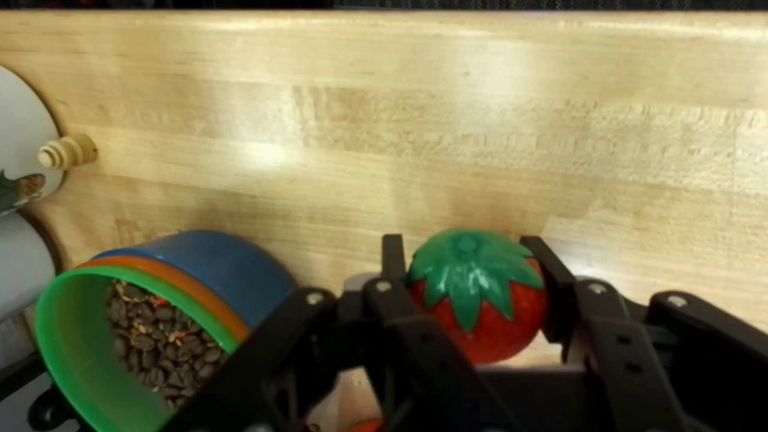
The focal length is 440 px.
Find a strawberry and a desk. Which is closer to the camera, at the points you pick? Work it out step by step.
Strawberry: at (477, 299), depth ≈ 12.8 cm
Desk: at (372, 120), depth ≈ 17.6 cm
Comparison: 12.8 < 17.6
Closer to the camera: strawberry
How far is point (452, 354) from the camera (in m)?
0.089
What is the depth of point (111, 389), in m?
0.227
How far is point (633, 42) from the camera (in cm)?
13.6
